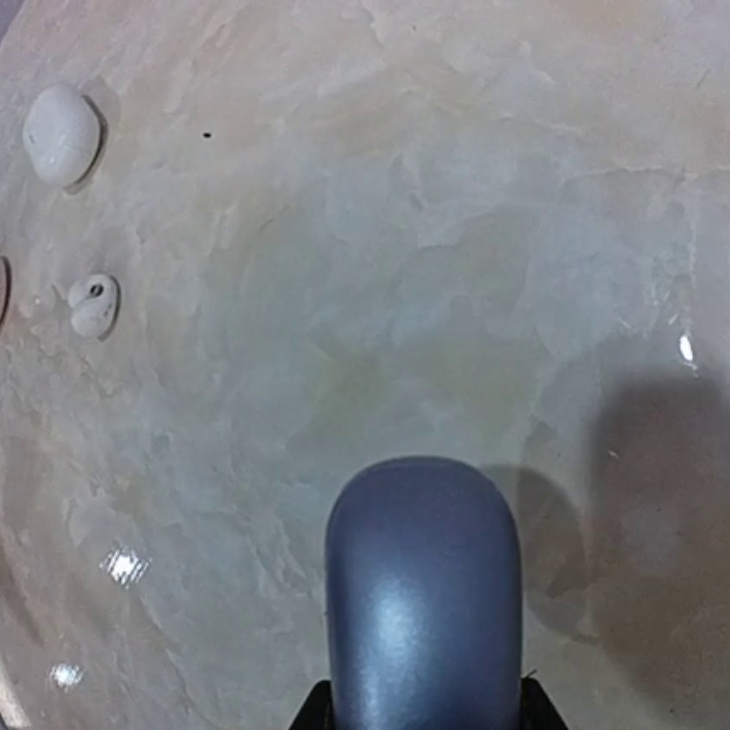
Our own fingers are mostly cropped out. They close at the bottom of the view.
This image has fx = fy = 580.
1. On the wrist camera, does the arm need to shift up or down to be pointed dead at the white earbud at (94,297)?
up
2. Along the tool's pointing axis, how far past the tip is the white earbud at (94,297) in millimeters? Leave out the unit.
139
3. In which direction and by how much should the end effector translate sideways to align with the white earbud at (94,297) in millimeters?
128 to the left
